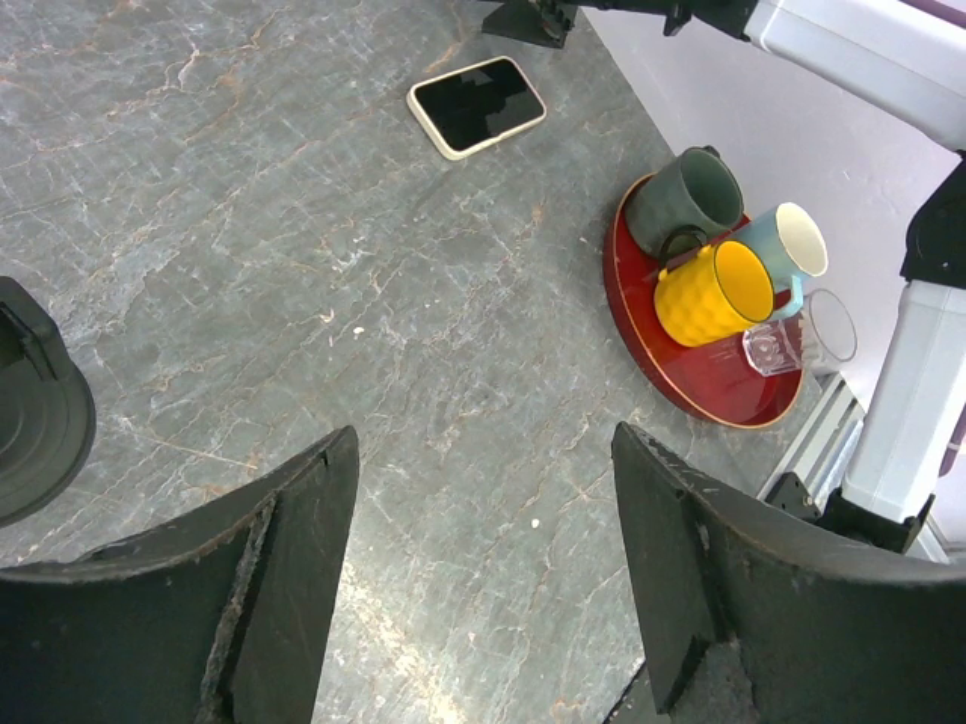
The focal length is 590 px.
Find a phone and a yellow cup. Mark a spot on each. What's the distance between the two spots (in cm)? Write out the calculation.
Phone: at (468, 109), depth ≈ 55.5 cm
Yellow cup: at (716, 294), depth ≈ 54.6 cm
Gap across the image ≈ 28.9 cm
Depth gap = 55.5 − 54.6 = 0.9 cm
Straight-line distance = √(gap across the image² + depth gap²) = √(28.9² + 0.9²) = 28.9 cm
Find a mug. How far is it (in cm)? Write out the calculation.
Location: (696, 192)
Edge pixels: (634, 239), (731, 174)
Apparent size = √((731 − 634)² + (239 − 174)²) = 117 px
Physical size ≈ 11.5 cm
Distance = focal length × physical size ÷ apparent size = 590 × 11.5 ÷ 117 = 58.0 cm
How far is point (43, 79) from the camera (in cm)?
37.6
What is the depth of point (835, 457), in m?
0.716
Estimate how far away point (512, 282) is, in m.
0.531
